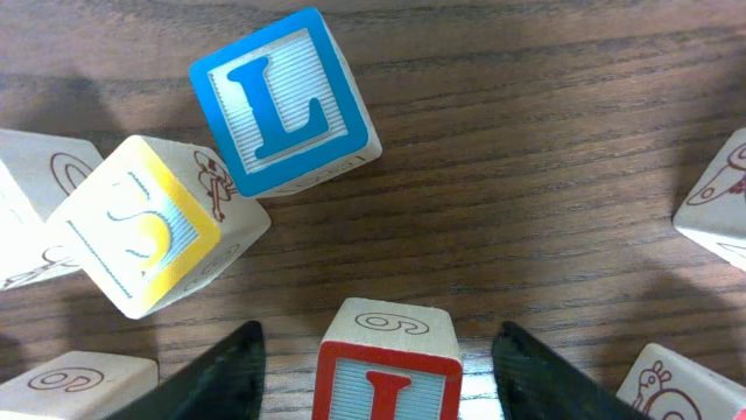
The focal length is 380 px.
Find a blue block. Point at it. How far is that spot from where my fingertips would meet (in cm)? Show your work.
Where the fingertips would meet: at (372, 344), depth ≈ 9.5 cm
Blue block: at (278, 95), depth ≈ 7.5 cm
Forward = object depth − fingertip depth = 7.5 − 9.5 = -2.0 cm
Right of the fingertips ≈ -1.9 cm
Down from the fingertips ≈ -5.7 cm
Distance = √(forward² + right² + down²) = √((-2.0)² + (-1.9)² + (-5.7)²) = 6.3 cm
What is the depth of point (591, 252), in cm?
10.1
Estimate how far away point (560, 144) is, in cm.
10.0
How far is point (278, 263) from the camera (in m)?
0.109
